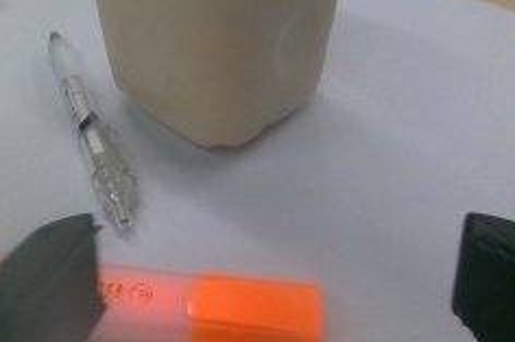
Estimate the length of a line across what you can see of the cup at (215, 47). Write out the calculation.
Physical size ~ 9.2 cm
Edges: (108, 47), (324, 47)
Apparent size = 324 - 108 = 216 px
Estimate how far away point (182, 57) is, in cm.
17.4
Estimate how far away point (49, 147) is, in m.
0.210
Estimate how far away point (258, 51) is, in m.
0.172
